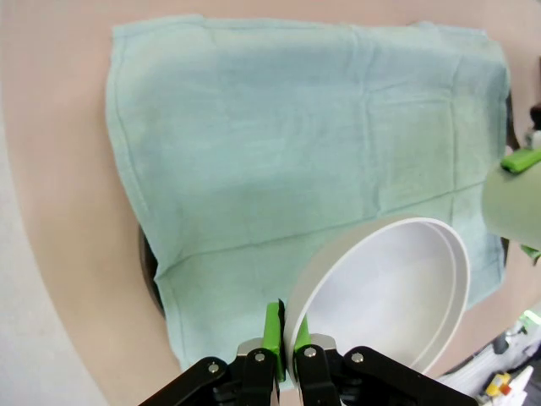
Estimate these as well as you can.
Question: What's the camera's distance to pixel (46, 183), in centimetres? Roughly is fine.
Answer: Around 18 cm.

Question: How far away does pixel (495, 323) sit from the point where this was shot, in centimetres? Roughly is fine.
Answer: 40 cm or so.

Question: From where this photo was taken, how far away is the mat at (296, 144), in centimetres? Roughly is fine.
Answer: About 23 cm.

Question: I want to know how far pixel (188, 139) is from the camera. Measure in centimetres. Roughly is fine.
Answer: Around 20 cm.

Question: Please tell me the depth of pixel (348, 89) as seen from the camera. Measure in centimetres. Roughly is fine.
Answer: It's roughly 24 cm from the lens.

